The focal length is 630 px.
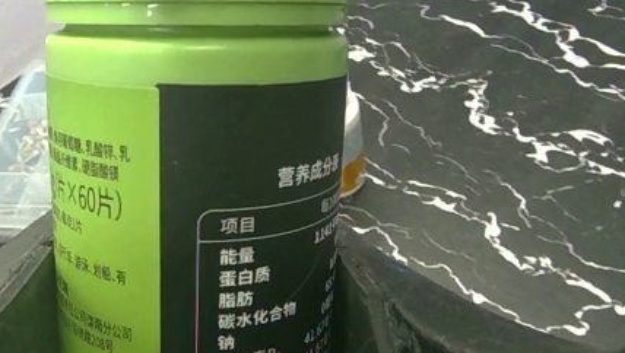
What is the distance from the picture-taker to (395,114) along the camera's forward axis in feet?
1.85

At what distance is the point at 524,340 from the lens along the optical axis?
78 millimetres

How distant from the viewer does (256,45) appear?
0.09 meters

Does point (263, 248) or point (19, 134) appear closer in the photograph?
point (263, 248)

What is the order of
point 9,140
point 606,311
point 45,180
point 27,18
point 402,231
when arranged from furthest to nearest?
point 27,18, point 9,140, point 45,180, point 402,231, point 606,311

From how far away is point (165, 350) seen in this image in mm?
93

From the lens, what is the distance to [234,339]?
0.09 metres

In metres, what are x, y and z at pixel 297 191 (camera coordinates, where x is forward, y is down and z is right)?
(0.094, 0.002, -0.003)

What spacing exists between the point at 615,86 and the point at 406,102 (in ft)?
0.54

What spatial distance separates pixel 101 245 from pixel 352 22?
590 mm

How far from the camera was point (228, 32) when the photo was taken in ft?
0.28

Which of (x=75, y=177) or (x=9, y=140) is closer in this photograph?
(x=75, y=177)

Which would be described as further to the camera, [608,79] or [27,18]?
[27,18]

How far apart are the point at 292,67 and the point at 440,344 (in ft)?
0.13

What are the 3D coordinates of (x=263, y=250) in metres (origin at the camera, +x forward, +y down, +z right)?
(0.093, 0.011, -0.007)

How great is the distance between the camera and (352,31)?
64.5 centimetres

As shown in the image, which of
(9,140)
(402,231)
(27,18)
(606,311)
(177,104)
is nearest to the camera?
(177,104)

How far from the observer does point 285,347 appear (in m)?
0.10

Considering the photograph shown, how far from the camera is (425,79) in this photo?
0.59 m

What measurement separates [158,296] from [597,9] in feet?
2.04

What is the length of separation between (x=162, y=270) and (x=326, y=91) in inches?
1.40

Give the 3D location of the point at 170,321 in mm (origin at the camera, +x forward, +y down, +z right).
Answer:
(92, 21, -21)
